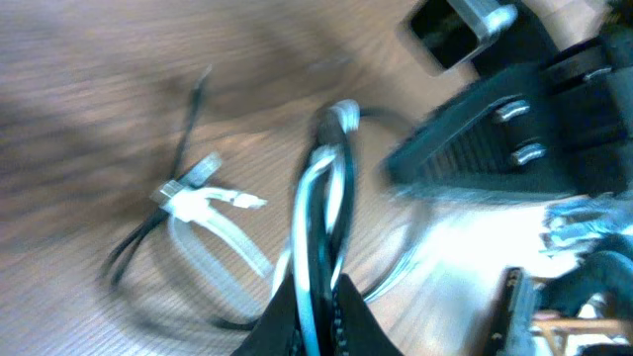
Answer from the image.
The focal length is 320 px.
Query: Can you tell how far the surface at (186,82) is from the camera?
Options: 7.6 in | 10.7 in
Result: 10.7 in
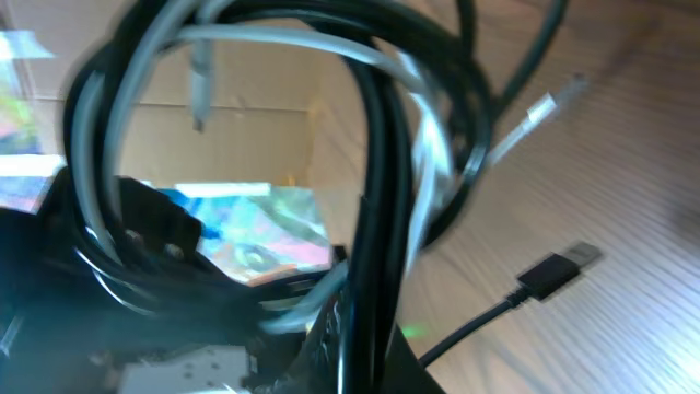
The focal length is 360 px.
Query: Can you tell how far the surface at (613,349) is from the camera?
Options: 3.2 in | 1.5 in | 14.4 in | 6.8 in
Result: 6.8 in
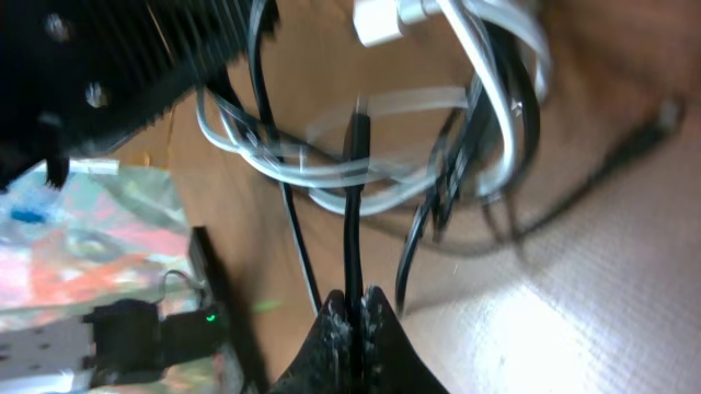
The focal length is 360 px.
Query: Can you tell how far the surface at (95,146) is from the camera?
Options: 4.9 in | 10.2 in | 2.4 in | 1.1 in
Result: 4.9 in
